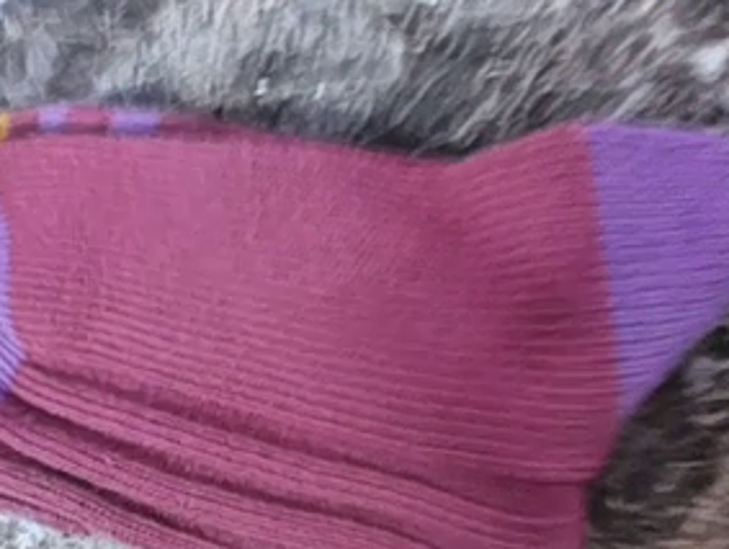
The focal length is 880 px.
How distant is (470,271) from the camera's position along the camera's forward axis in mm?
129

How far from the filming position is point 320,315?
0.14 metres

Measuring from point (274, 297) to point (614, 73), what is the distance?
0.07m

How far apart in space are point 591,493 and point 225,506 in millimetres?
61

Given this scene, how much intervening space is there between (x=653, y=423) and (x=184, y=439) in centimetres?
7.8

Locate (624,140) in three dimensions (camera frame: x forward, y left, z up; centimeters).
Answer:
(11.8, -3.6, 1.9)

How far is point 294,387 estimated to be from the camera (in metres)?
0.14

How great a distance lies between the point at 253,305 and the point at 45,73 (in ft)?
0.26

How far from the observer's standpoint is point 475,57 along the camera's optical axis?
0.15m

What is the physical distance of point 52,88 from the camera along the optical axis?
0.18 meters

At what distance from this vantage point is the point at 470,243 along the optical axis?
129mm

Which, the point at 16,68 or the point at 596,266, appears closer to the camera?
the point at 596,266

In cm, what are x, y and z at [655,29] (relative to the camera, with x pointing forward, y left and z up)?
(13.7, -4.8, 4.1)

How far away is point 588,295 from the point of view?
12.2 centimetres

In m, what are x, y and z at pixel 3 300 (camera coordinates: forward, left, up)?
(0.158, 0.068, -0.004)

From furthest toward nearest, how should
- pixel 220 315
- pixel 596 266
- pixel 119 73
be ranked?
pixel 119 73, pixel 220 315, pixel 596 266

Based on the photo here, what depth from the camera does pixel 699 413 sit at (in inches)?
5.27

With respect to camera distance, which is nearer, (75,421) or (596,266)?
(596,266)

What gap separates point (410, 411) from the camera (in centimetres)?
13.2

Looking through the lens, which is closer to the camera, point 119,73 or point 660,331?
point 660,331

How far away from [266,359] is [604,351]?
5.3 centimetres

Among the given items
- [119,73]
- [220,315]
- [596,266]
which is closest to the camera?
[596,266]

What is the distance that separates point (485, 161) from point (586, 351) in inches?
1.22
